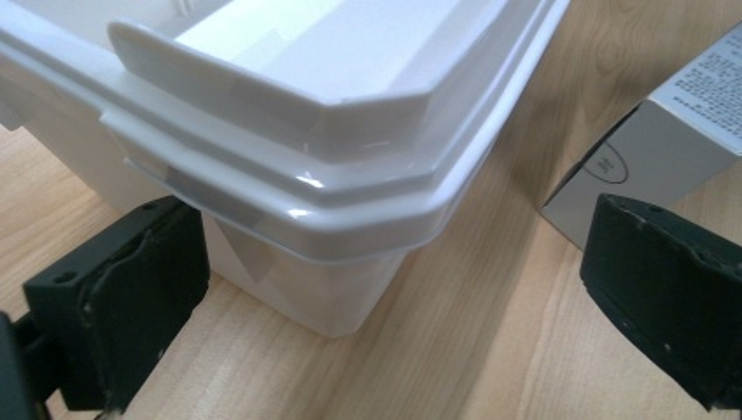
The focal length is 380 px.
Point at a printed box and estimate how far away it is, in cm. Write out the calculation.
Position in the image: (653, 132)
Opposite edges: (634, 109), (694, 186)
Size in pixels = √((694 − 634)² + (186 − 109)²) = 98 px
Actual size ≈ 3.7 cm
Depth = focal length × actual size ÷ size in pixels = 380 × 3.7 ÷ 98 = 14.3 cm
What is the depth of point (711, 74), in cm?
14.7
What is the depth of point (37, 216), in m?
0.186
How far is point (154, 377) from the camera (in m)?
0.156
